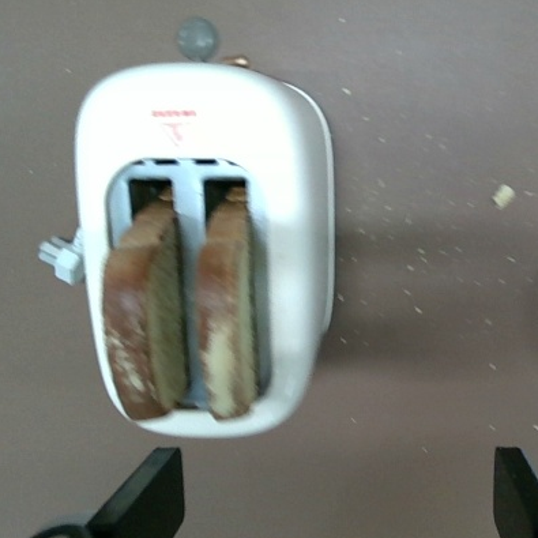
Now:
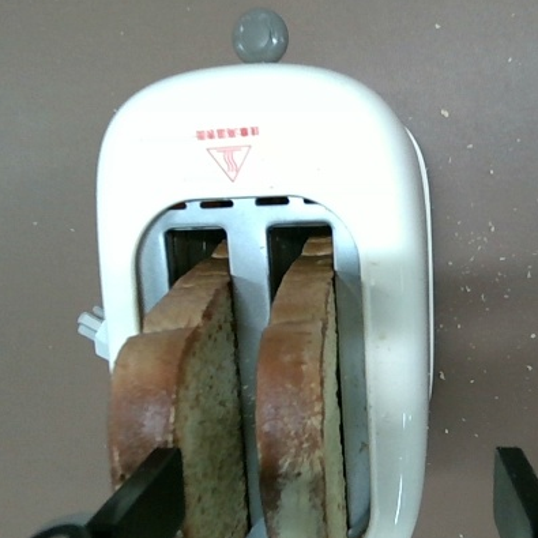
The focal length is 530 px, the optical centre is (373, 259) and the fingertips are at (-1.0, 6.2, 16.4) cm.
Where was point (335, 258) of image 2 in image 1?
[250, 204]
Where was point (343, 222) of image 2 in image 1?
[255, 181]
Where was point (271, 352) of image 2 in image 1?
[205, 258]
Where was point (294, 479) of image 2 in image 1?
[219, 334]
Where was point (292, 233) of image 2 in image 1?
[220, 184]
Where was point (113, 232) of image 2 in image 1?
[90, 178]
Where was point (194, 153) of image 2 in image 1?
[149, 125]
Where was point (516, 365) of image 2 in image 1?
[397, 290]
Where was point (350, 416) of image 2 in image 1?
[259, 310]
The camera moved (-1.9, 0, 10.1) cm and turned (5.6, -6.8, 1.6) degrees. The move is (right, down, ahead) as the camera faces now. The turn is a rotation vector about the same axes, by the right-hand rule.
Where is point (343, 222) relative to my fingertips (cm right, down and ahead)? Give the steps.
In image 1: (255, 181)
Lens distortion: small
Without the rotation = (255, 181) rotated by (-5.6, 6.8, -1.6) degrees = (319, 237)
Shift in x = 319 − 343 = -24 px
Pixels from centre = 319 − 373 = -54 px
Depth = (focal length × move right − pixels from centre × move ahead) ÷ shift = (530 × (-1.9) − (-54) × 10.1) ÷ (-24) = (-1007 − (-545.4)) ÷ (-24) = -461.6 ÷ (-24) = 19.2 cm
Right of the camera = (x − centre x) × depth ÷ focal length = (343 − 373) × 19.2 ÷ 530 = -1.1 cm
Down from the camera = (y − centre y) × depth ÷ focal length = (222 − 259) × 19.2 ÷ 530 = -1.3 cm
From the fingertips = (right, down, depth) − fingertips = (-1.1, -1.3, 19.2) − (-1.0, 6.2, 16.4) = (-0.1, -7.5, 2.8) cm
Between the fingers? no
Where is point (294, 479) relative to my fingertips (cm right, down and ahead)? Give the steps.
In image 1: (219, 334)
Lens distortion: small
Without the rotation = (219, 334) rotated by (-5.6, 6.8, -1.6) degrees = (286, 388)
Shift in y = 388 − 479 = -91 px
Pixels from centre = 388 − 259 = 129 px
Depth = (focal length × move down − pixels from centre × move ahead) ÷ shift = (530 × 0 − 129 × 10.1) ÷ (-91) = (0 − 1302.9) ÷ (-91) = -1302.9 ÷ (-91) = 14.3 cm
Right of the camera = (x − centre x) × depth ÷ focal length = (294 − 373) × 14.3 ÷ 530 = -2.1 cm
Down from the camera = (y − centre y) × depth ÷ focal length = (479 − 259) × 14.3 ÷ 530 = 5.9 cm
From the fingertips = (right, down, depth) − fingertips = (-2.1, 5.9, 14.3) − (-1.0, 6.2, 16.4) = (-1.1, -0.3, -2.1) cm
Between the fingers? yes
